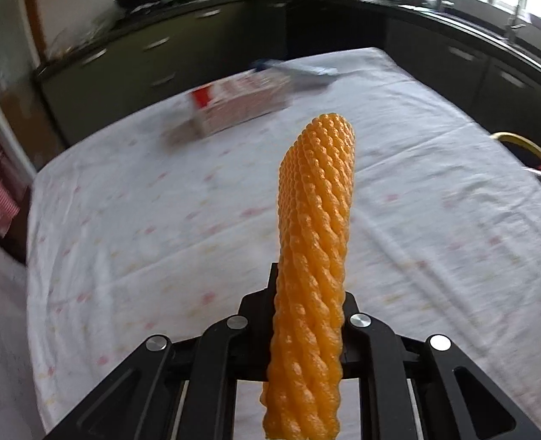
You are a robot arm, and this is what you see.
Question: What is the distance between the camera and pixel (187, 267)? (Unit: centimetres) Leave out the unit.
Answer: 18.3

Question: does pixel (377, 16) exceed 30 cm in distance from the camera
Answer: yep

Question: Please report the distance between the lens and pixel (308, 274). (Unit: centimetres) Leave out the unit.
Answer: 6.8

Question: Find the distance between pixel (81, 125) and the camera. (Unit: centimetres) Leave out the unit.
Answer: 105.0

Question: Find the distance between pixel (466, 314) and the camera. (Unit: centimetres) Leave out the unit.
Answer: 13.7

